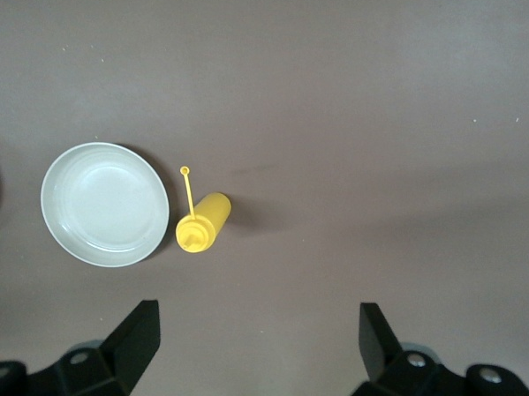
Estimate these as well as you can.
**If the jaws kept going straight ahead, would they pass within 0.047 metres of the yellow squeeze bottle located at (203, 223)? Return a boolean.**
False

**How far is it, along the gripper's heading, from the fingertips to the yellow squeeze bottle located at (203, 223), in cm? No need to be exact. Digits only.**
25

